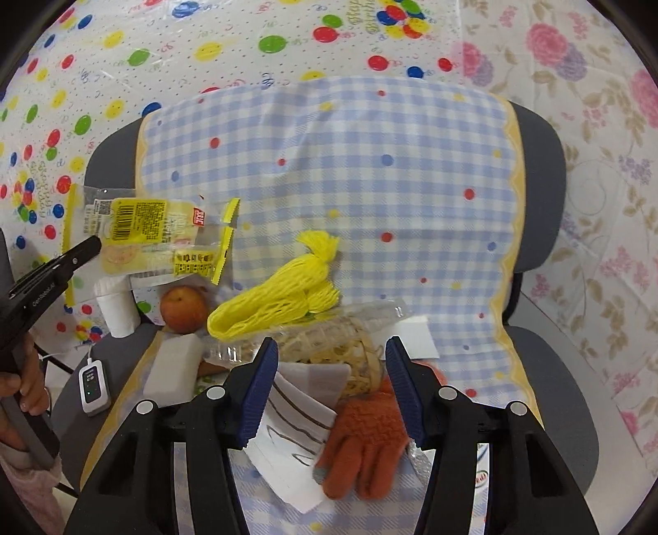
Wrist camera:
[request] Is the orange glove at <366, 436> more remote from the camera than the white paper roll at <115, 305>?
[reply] No
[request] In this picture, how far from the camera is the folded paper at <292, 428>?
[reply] 159 mm
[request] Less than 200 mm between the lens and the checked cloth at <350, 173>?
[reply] No
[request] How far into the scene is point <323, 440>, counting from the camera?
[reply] 150 mm
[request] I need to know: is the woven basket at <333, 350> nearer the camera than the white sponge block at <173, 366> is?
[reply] Yes
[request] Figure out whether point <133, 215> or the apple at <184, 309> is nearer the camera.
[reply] Point <133, 215>
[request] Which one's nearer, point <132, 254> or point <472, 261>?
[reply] Point <132, 254>
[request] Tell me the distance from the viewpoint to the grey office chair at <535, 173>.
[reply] 255 mm
